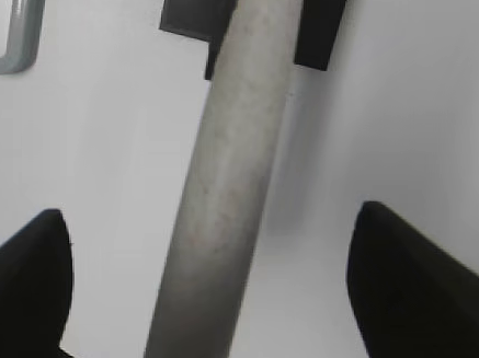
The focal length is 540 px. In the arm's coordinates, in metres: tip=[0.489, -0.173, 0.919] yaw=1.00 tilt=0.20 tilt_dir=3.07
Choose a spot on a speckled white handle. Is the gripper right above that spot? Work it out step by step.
Speckled white handle: at (237, 160)
Going straight down, the gripper lands at: (211, 250)
Gap right in the picture ≈ 0.006 m
Gap up in the picture ≈ 0.023 m
Picture right, in the arm's axes = (cos(yaw), sin(yaw)) = (cos(1.00), sin(1.00)) = (0.540, 0.841)
Picture up, in the arm's axes = (-sin(yaw), cos(yaw)) = (-0.841, 0.540)
Move = gap right * picture right + gap up * picture up = 0.006 * (0.540, 0.841) + 0.023 * (-0.841, 0.540) = (-0.016, 0.017) m
Target = tip + move = (0.489, -0.173) + (-0.016, 0.017) = (0.473, -0.156) m
Distance to move = sqrt((-0.016)^2 + 0.017^2) = 0.023 m
Lined up (within 0.02 m)? 0.023 >= 0.02, so no
